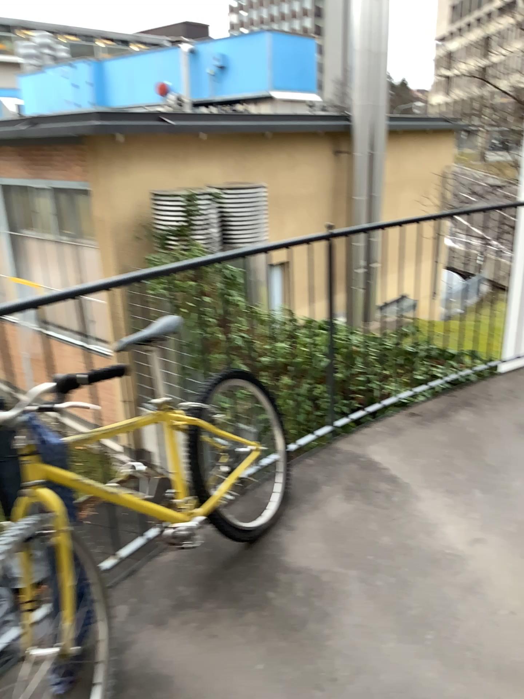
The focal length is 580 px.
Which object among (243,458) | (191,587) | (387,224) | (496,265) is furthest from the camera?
(496,265)

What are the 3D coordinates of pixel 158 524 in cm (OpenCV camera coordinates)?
(-32, 56, 178)

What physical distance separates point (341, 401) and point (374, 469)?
0.46m

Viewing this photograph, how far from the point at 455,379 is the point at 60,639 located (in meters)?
2.48

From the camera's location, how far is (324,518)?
7.41 feet

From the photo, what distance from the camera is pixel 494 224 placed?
131 inches

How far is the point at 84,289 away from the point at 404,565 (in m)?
1.42

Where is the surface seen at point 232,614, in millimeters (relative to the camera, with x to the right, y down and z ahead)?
(-90, 854, 1808)

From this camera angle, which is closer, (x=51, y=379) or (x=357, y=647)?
(x=51, y=379)

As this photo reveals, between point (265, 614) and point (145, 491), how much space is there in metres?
0.56

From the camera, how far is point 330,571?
199cm

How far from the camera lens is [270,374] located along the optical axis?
256 cm

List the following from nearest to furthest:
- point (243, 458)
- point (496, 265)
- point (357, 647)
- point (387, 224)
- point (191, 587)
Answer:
point (357, 647) < point (191, 587) < point (243, 458) < point (387, 224) < point (496, 265)

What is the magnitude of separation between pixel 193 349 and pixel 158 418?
35 cm

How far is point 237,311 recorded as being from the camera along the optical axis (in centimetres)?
233

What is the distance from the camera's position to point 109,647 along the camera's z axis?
167cm

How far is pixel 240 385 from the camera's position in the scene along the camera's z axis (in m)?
2.32

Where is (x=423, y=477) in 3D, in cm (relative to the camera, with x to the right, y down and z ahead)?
(71, 59, 251)

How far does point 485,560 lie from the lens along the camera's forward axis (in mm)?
2018

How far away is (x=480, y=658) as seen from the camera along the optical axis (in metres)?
1.64

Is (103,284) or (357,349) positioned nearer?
(103,284)

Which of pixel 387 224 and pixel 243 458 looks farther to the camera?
pixel 387 224

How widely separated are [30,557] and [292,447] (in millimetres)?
1428
